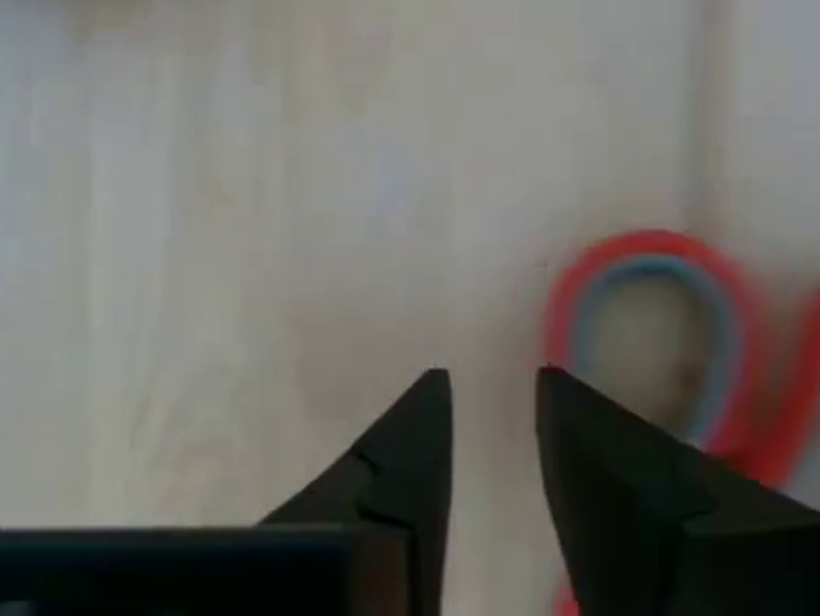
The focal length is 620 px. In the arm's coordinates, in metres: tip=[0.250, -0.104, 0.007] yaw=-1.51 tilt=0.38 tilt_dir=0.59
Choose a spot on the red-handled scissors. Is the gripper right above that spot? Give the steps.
Red-handled scissors: at (809, 374)
Where the gripper would land: (502, 362)
Error right in the picture ≈ 0.062 m
Error up in the picture ≈ -0.001 m
Picture right, in the arm's axes = (cos(yaw), sin(yaw)) = (cos(-1.51), sin(-1.51)) = (0.061, -0.998)
Picture up, in the arm's axes = (-sin(yaw), cos(yaw)) = (0.998, 0.061)
Move = error right * picture right + error up * picture up = 0.062 * (0.061, -0.998) + (-0.001) * (0.998, 0.061) = (0.003, -0.062) m
New position = tip + move = (0.250, -0.104) + (0.003, -0.062) = (0.253, -0.166) m
Length of the move = sqrt(0.003^2 + (-0.062)^2) = 0.062 m
Lined up (within 0.02 m)? 0.062 >= 0.02, so no
